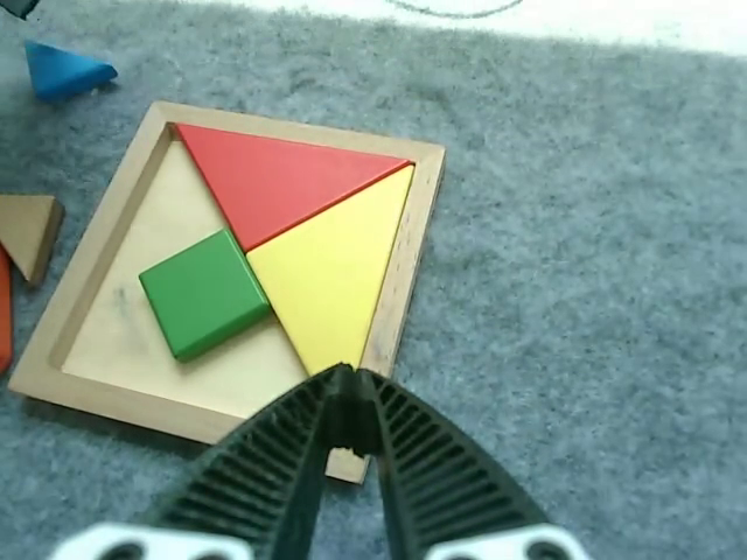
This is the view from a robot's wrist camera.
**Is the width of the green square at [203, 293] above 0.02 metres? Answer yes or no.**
Yes

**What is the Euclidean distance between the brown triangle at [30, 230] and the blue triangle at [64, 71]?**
7.7 centimetres

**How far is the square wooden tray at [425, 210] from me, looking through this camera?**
18.3 centimetres

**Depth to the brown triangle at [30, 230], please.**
19.3 centimetres

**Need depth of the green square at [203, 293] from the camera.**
17.5 centimetres

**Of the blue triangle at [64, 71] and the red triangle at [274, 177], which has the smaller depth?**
The red triangle

